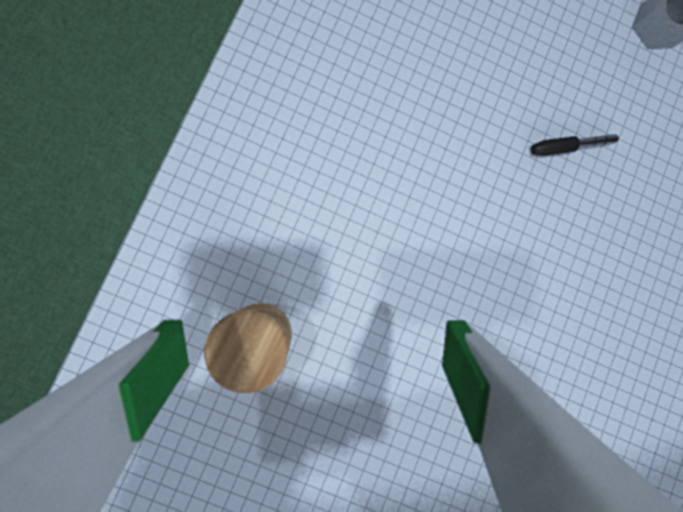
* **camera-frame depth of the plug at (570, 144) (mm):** 234
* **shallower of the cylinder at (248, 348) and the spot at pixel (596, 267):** cylinder at (248, 348)
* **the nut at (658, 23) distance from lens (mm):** 240
